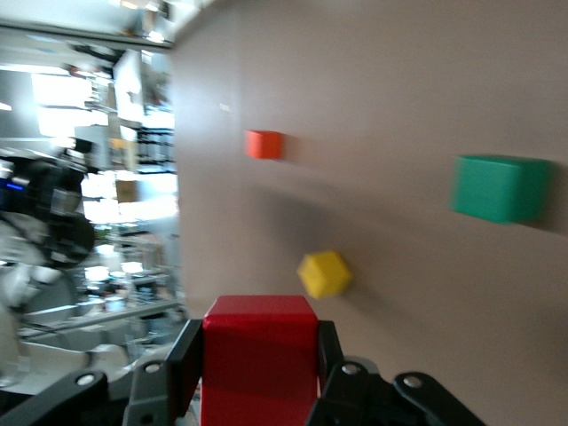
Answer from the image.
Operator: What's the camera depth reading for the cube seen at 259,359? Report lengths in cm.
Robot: 14.4 cm
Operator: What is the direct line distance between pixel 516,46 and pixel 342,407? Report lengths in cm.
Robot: 32.8 cm
